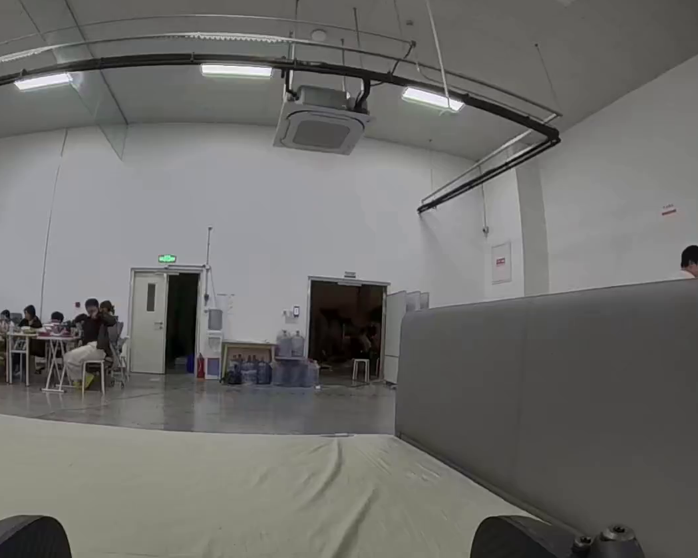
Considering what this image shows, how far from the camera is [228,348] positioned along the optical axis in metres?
6.42

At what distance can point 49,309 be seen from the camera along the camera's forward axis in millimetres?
5878

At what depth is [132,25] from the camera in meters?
4.15

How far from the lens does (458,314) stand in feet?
3.86

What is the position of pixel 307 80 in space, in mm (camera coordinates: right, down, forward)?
(-568, -3482, 6102)

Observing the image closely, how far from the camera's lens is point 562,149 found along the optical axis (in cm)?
732.0

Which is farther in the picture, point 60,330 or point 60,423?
point 60,330

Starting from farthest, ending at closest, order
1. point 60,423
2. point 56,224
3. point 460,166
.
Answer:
point 460,166
point 56,224
point 60,423

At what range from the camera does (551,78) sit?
5.52 metres

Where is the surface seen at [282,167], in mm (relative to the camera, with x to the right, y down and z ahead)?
(-1317, -2357, 7708)

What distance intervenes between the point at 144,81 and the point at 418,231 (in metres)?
6.33

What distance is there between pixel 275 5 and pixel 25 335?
18.802 ft

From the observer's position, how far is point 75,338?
4.01 meters

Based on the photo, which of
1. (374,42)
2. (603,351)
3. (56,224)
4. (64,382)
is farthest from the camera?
(56,224)

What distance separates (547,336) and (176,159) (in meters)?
7.86

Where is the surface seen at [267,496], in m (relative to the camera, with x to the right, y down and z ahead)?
(-0.177, 0.511, 0.774)

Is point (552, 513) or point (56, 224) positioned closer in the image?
point (552, 513)

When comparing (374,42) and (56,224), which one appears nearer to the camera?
(374,42)

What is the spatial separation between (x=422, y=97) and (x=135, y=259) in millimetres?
6252

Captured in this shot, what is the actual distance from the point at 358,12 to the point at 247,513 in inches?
229.13

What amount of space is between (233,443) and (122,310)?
650.5 cm

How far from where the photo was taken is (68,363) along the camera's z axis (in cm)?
379.3

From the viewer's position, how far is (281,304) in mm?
7303
